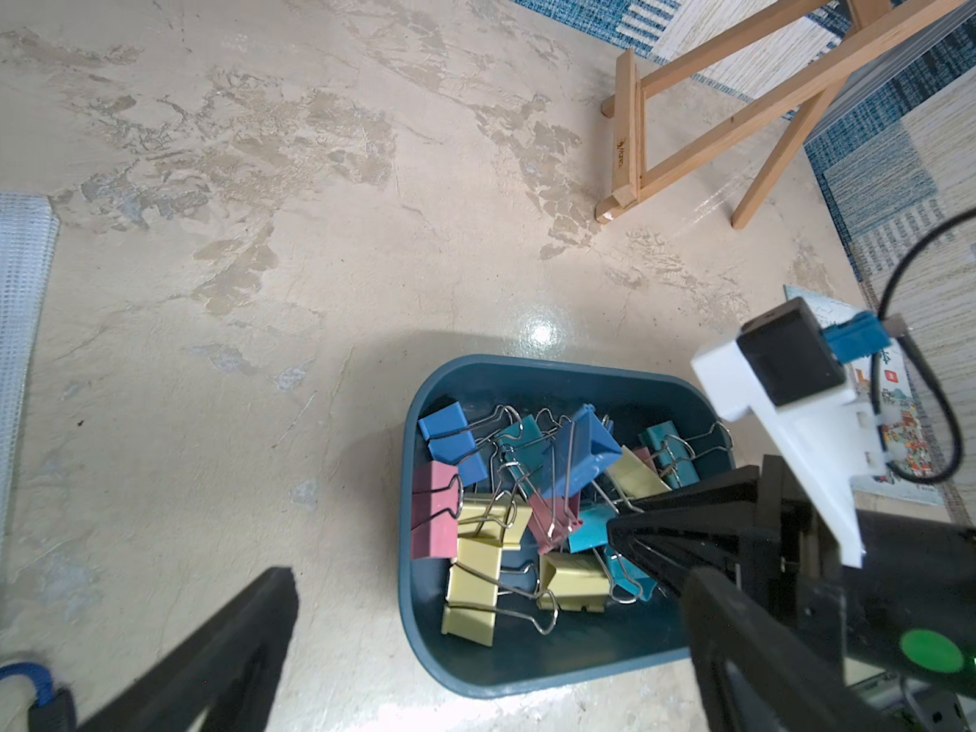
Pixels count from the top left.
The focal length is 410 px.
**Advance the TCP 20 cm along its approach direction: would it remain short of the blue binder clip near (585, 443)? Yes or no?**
no

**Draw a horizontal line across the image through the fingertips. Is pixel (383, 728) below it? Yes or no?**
yes

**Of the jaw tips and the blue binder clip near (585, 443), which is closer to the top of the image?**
the blue binder clip near (585, 443)

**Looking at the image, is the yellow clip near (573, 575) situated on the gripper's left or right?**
right

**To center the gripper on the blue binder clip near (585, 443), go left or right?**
right

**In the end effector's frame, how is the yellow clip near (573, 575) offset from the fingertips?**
right by 5.0 cm; down by 15.1 cm; forward by 11.4 cm

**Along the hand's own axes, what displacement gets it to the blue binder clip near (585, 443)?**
right by 5.4 cm; down by 6.7 cm; forward by 13.4 cm

